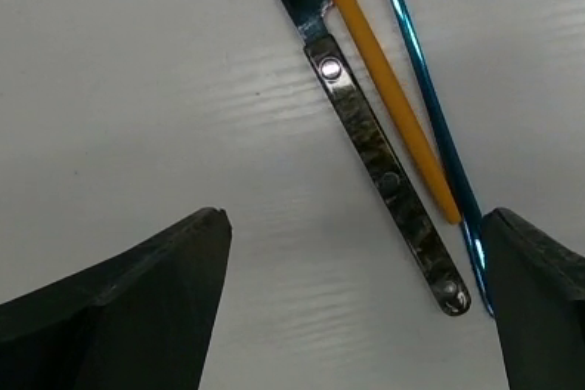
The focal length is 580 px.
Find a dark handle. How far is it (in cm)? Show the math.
Position in the image: (369, 145)
Opposite edges: (317, 41), (462, 313)
Apparent size = √((462 − 317)² + (313 − 41)²) = 308 px
Real size ≈ 11.7 cm
Depth = focal length × real size ÷ apparent size = 580 × 11.7 ÷ 308 = 22.0 cm
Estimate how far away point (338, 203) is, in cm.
22.5
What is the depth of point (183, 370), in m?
0.12
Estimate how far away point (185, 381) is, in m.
0.12
